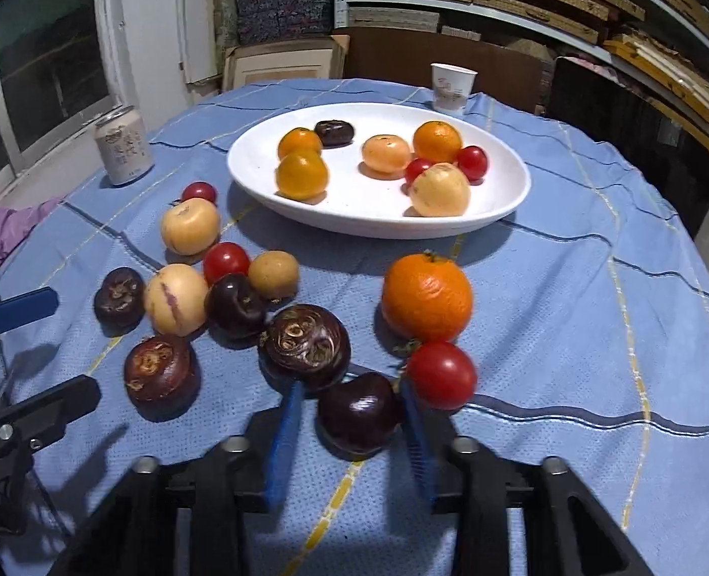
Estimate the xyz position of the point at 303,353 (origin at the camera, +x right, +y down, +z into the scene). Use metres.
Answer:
(-0.021, 0.027, 0.125)

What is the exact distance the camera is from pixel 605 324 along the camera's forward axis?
0.160 meters

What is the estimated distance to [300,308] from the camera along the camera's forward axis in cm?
14.1

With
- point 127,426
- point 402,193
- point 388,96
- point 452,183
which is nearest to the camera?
point 127,426

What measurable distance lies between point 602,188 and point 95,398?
0.502 m

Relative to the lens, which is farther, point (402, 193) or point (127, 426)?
point (402, 193)

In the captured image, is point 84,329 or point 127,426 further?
point 84,329

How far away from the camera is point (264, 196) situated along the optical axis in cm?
17.4

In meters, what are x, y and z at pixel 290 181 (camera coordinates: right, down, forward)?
(-0.043, -0.073, 0.201)

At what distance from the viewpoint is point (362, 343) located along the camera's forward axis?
0.154 meters

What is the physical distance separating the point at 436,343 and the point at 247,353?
91 mm

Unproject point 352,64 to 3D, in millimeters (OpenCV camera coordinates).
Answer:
(-7, -979, 1104)

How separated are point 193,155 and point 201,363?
28.1 cm

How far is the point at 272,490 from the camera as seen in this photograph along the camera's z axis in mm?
62

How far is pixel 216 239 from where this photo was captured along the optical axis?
0.677ft

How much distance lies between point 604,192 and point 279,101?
0.521 m

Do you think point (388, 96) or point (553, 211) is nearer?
point (553, 211)

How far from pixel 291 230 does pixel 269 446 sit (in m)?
0.162

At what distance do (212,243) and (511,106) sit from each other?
4.279 ft

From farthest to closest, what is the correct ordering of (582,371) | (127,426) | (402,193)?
(402,193) → (582,371) → (127,426)

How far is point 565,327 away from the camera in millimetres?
156

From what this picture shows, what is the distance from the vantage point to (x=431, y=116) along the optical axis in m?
0.313

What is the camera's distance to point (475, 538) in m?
0.043
